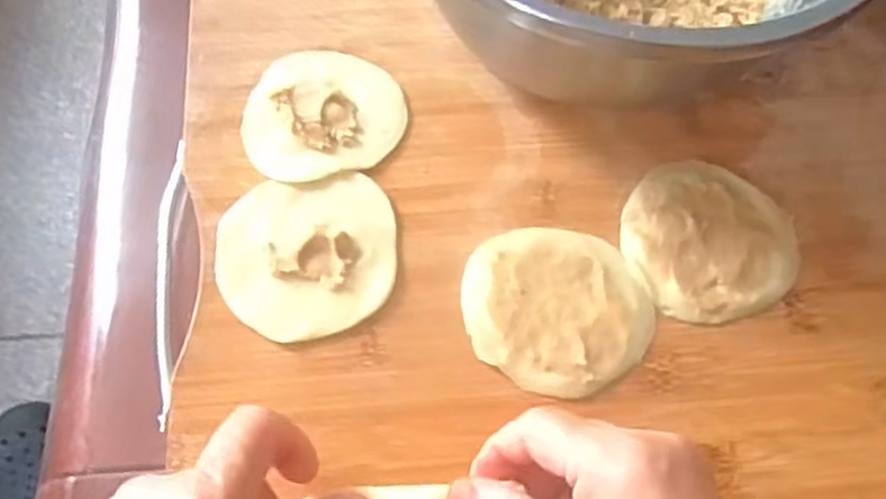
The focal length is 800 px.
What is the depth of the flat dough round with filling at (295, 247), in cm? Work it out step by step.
Edges: (215, 259), (398, 259)
Real span ≈ 8.1 cm
Span in pixels = 398 - 215 = 183 px
Depth = focal length × real span / span in pixels = 800 × 8.1 / 183 = 35.4 cm
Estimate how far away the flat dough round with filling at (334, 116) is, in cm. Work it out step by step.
Edges: (242, 116), (408, 116)
Real span ≈ 8.0 cm
Span in pixels = 408 - 242 = 166 px
Depth = focal length × real span / span in pixels = 800 × 8.0 / 166 = 38.6 cm
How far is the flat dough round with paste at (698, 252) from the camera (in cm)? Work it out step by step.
Edges: (619, 244), (798, 244)
Real span ≈ 8.3 cm
Span in pixels = 798 - 619 = 179 px
Depth = focal length × real span / span in pixels = 800 × 8.3 / 179 = 37.1 cm
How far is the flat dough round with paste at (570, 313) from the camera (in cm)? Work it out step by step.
Edges: (460, 309), (655, 309)
Real span ≈ 8.5 cm
Span in pixels = 655 - 460 = 195 px
Depth = focal length × real span / span in pixels = 800 × 8.5 / 195 = 34.9 cm
